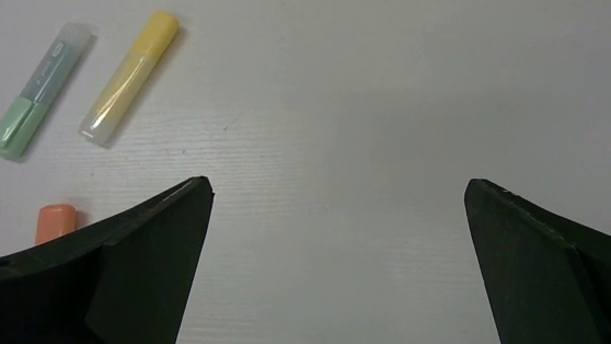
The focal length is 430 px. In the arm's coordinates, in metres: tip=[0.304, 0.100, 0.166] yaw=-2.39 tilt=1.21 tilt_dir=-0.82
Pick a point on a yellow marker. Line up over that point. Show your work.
Yellow marker: pixel (118, 93)
Where the gripper would land: (336, 239)
Gap right in the image ~ -0.168 m
Gap up in the image ~ 0.106 m
Image right, in the arm's axes = (cos(yaw), sin(yaw)) = (cos(-2.39), sin(-2.39)) = (-0.731, -0.683)
Image up, in the arm's axes = (-sin(yaw), cos(yaw)) = (0.683, -0.731)
Move = gap right * image right + gap up * image up = -0.168 * (-0.731, -0.683) + 0.106 * (0.683, -0.731) = (0.195, 0.037) m
Goal = tip + move = (0.304, 0.100) + (0.195, 0.037) = (0.499, 0.137) m
Length of the move = sqrt(0.195**2 + 0.037**2) = 0.198 m
Lined up before the move (within 0.02 m)? 0.198 >= 0.02, so no
